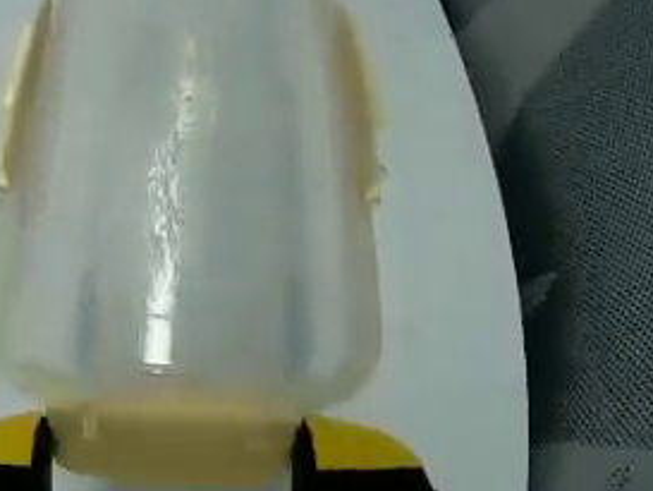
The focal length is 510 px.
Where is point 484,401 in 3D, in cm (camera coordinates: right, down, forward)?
(9.4, 8.8, 27.0)

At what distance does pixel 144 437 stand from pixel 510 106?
1.156ft

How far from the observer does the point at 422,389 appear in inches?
10.39

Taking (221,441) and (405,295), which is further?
(405,295)

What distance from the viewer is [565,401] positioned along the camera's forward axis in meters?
0.287

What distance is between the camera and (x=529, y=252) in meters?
0.346

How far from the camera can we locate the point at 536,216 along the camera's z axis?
0.345 meters

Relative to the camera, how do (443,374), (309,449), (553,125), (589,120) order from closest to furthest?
(309,449) → (443,374) → (589,120) → (553,125)

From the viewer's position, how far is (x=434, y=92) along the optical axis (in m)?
0.338

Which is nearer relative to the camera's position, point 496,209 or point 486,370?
point 486,370

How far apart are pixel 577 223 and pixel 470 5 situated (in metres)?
0.200

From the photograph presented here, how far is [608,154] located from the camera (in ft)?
0.953

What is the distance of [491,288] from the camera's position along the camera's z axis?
0.295 meters

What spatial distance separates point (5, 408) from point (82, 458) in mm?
141

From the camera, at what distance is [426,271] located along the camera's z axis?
11.33 inches

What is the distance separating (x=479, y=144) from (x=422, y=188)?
0.061 metres

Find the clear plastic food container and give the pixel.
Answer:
[180,180]

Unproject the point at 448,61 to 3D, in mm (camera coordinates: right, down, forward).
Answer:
(97, -130, 353)
